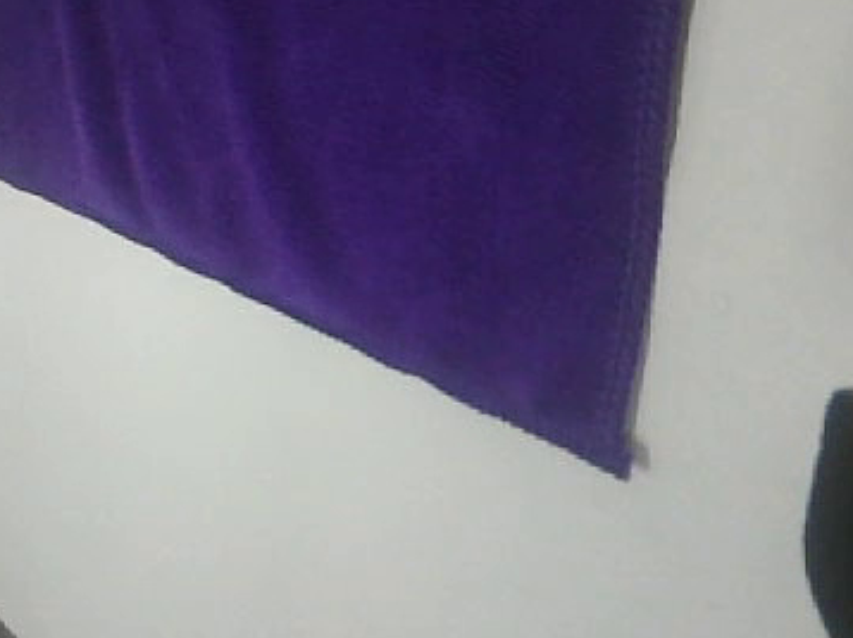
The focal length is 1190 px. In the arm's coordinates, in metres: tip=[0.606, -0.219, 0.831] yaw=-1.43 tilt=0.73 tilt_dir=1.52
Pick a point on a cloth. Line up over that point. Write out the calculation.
Cloth: at (577, 386)
Spot straight below the gripper: (752, 270)
Offset right in the picture ≈ -0.030 m
Offset up in the picture ≈ -0.029 m
Picture right, in the arm's axes = (cos(yaw), sin(yaw)) = (cos(-1.43), sin(-1.43)) = (0.140, -0.990)
Picture up, in the arm's axes = (-sin(yaw), cos(yaw)) = (0.990, 0.140)
Move = offset right × picture right + offset up × picture up = -0.030 × (0.140, -0.990) + (-0.029) × (0.990, 0.140) = (-0.033, 0.026) m
Goal = tip + move = (0.606, -0.219) + (-0.033, 0.026) = (0.573, -0.193) m
Distance to move = √((-0.033)² + 0.026²) = 0.042 m
Already lined up (within 0.02 m)? 0.042 ≥ 0.02, so no
